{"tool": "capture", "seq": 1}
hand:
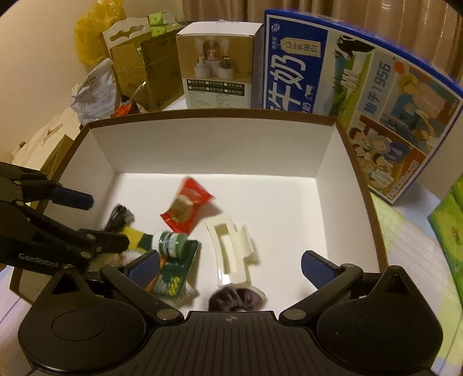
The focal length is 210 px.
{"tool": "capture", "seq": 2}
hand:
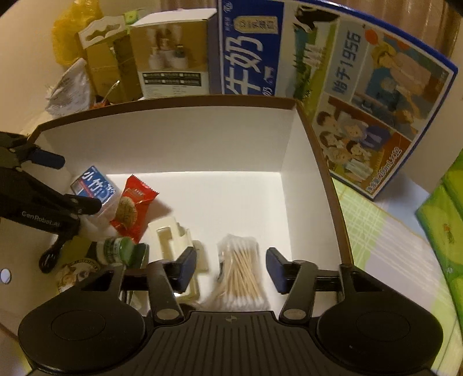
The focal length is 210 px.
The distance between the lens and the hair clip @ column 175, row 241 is 8 in.
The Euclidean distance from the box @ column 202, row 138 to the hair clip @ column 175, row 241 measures 5 in.
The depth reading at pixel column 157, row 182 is 11 in.
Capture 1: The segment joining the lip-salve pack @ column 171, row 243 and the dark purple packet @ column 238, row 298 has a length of 4 in.
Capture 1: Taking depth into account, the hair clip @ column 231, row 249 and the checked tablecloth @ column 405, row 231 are 11 in apart.
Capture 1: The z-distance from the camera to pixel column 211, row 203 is 12 in.
